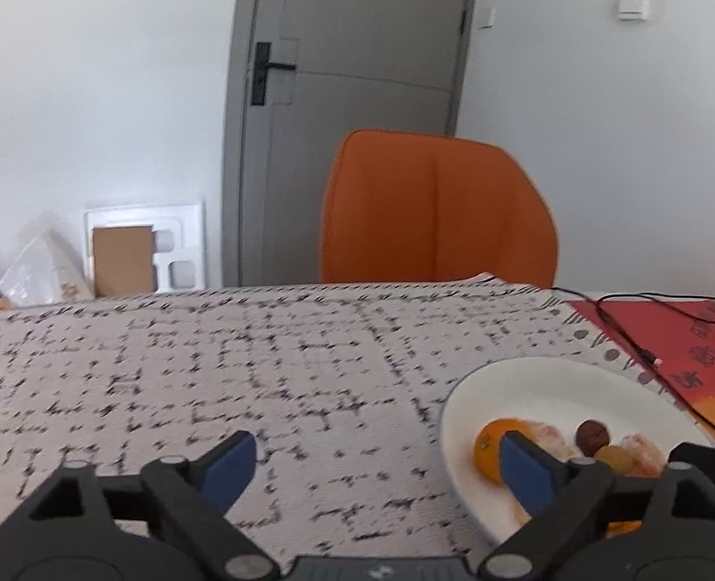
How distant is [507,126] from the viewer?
1347 millimetres

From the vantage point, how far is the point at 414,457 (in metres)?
0.255

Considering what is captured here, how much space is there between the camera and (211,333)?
0.365 metres

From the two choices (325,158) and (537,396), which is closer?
(537,396)

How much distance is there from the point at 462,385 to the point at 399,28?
5.132 feet

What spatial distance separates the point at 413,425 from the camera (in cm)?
28.0

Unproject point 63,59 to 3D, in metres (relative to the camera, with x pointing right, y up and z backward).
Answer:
(-1.038, 0.838, -1.148)

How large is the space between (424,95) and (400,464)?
1.594 m

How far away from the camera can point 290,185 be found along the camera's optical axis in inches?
62.13

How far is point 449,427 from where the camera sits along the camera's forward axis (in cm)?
23.4

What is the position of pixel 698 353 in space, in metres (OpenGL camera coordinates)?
(0.429, -0.070, -0.434)

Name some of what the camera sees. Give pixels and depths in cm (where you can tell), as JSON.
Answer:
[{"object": "orange", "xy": [489, 447]}, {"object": "white plate", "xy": [533, 387], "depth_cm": 29.2}]

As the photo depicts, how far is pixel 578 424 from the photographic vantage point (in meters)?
0.277

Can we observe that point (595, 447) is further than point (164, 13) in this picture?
No

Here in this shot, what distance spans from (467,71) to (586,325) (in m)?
1.442

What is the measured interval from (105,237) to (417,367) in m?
1.448

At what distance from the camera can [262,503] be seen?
21.2 cm

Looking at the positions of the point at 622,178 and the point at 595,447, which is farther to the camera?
the point at 622,178
